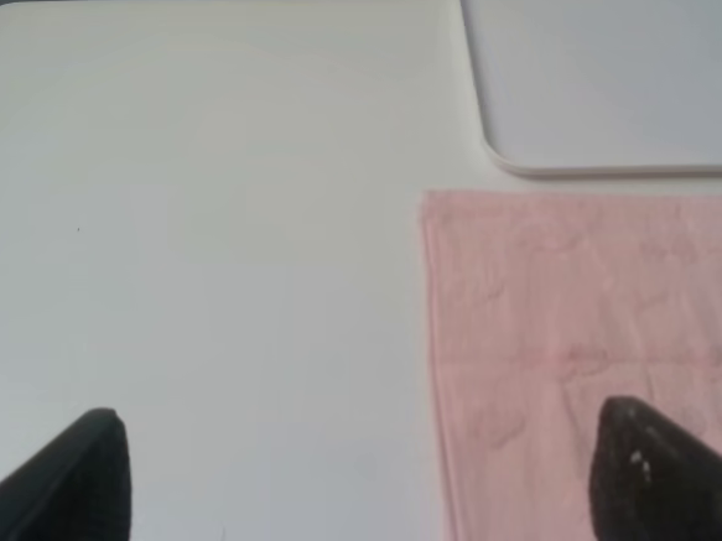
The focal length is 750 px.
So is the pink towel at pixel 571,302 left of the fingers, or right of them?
right

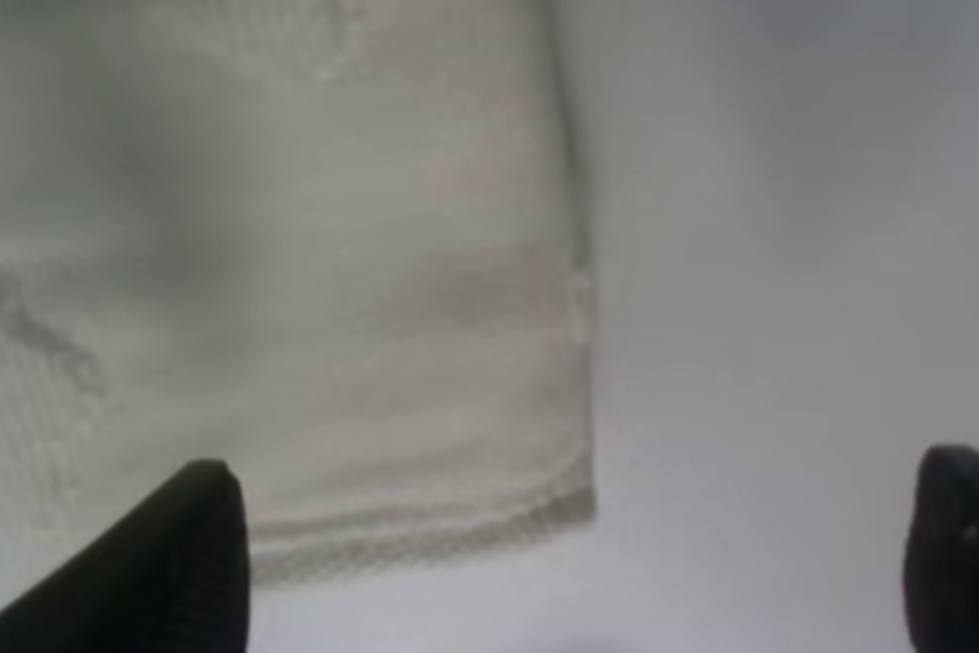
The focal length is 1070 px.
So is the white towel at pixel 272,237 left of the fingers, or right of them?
left

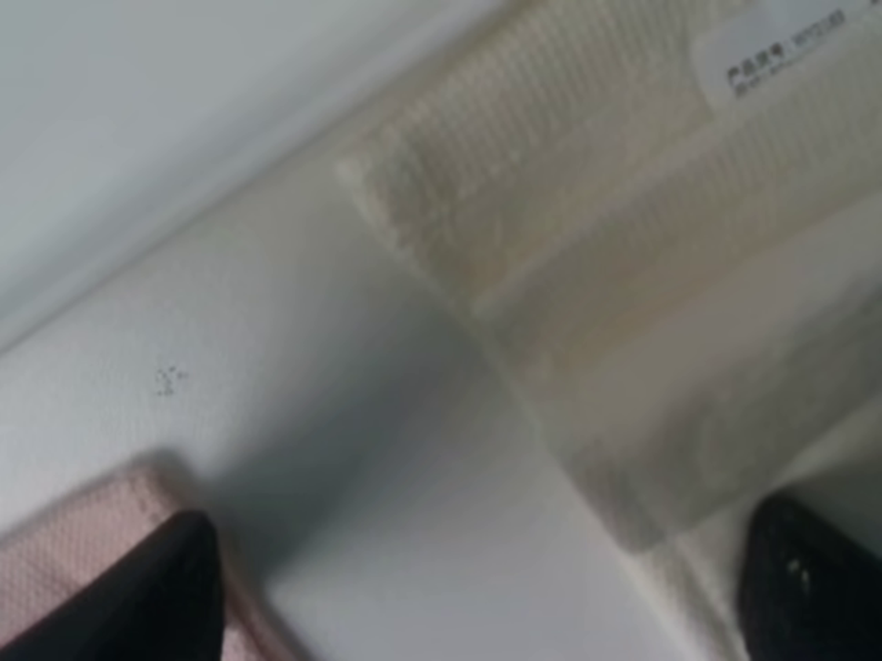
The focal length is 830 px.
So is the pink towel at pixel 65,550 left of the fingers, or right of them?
left

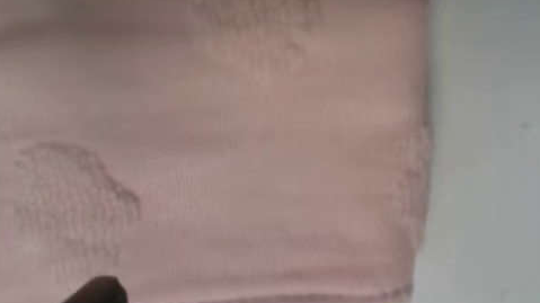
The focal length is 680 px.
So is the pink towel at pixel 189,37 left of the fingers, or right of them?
left

